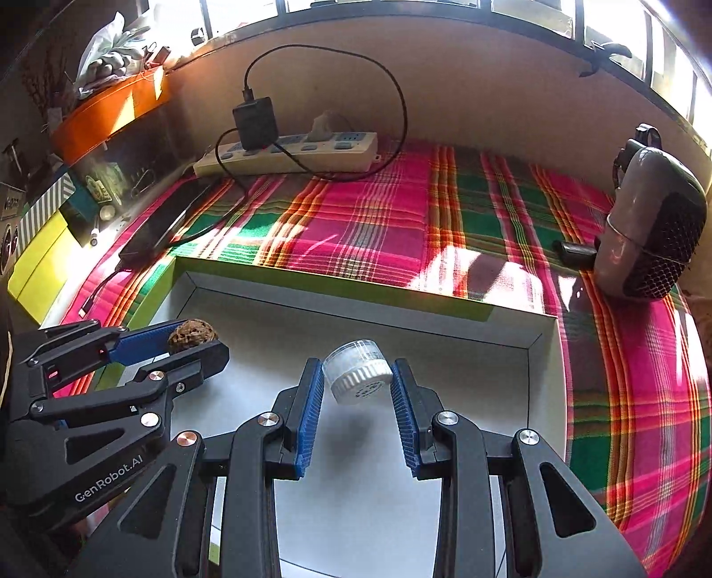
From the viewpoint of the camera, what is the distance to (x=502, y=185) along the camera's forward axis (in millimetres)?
259

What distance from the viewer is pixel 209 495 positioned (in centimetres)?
5.6

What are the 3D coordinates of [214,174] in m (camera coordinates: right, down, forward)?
(-0.190, -0.168, 0.310)

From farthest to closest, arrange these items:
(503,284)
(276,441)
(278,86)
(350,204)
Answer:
(278,86), (350,204), (503,284), (276,441)

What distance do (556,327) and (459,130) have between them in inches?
12.70

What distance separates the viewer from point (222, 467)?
0.062m

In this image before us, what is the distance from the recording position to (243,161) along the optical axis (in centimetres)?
29.4

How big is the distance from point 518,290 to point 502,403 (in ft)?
0.281

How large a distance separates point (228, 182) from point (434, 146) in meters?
0.279

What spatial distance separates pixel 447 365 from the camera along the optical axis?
13.9 cm

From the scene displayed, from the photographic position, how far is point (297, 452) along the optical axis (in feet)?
0.228

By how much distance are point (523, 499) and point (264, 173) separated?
364 mm

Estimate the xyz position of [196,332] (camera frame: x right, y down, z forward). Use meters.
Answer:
(-0.086, 0.019, 0.131)

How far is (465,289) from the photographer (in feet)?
0.566

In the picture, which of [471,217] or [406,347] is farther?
[471,217]

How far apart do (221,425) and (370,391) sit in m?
0.086

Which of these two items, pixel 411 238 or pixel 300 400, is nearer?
pixel 300 400

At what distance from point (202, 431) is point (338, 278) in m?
0.117

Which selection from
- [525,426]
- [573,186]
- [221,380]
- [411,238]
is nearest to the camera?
[525,426]

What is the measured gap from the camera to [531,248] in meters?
0.196

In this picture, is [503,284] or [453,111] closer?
[503,284]

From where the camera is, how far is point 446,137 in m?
0.324

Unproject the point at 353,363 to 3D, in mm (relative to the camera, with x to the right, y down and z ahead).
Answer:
(0, 26, 107)
